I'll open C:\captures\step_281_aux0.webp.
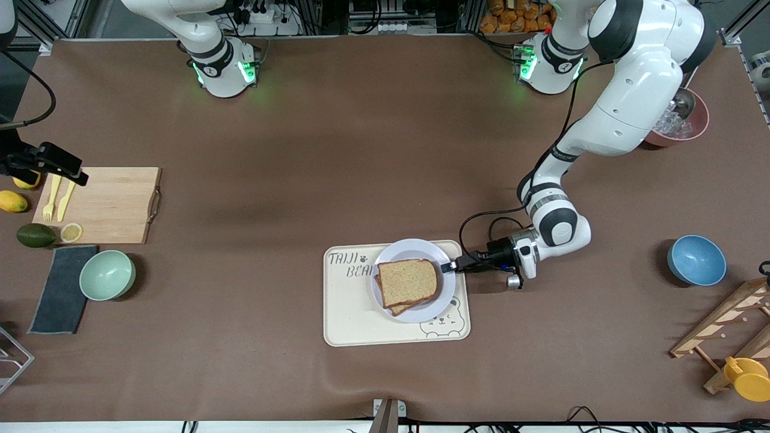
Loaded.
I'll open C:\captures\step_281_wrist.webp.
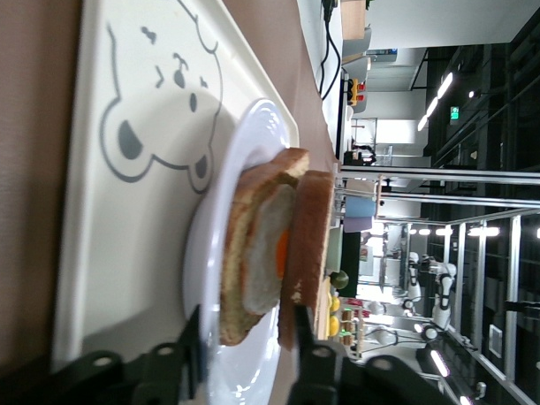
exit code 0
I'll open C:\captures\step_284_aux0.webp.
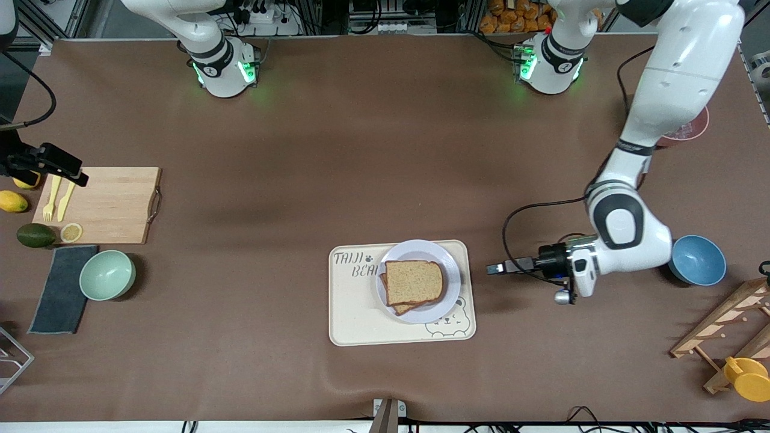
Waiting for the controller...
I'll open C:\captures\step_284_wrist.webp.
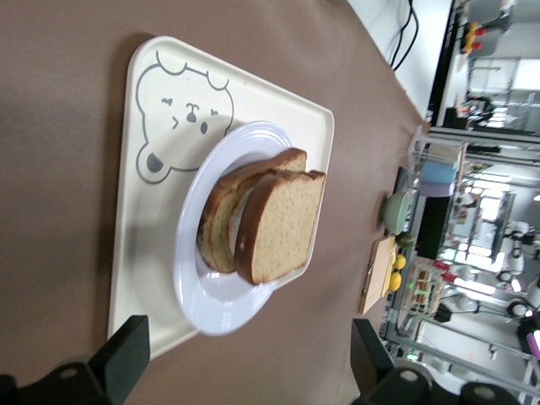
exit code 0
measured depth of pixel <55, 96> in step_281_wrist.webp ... 0.111m
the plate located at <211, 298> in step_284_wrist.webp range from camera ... 0.343m
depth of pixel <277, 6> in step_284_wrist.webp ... 0.375m
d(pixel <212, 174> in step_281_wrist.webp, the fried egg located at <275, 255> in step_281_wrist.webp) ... 0.077m
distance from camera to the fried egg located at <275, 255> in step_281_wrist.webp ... 0.188m
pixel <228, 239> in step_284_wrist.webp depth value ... 0.340m
